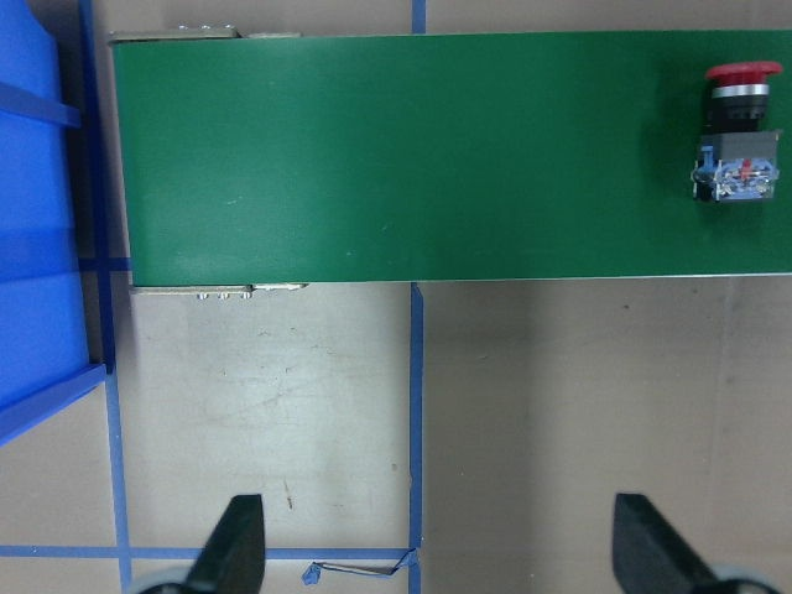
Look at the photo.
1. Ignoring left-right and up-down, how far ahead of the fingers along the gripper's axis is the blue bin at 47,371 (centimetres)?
22.5
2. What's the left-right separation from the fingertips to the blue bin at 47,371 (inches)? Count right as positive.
-9.9
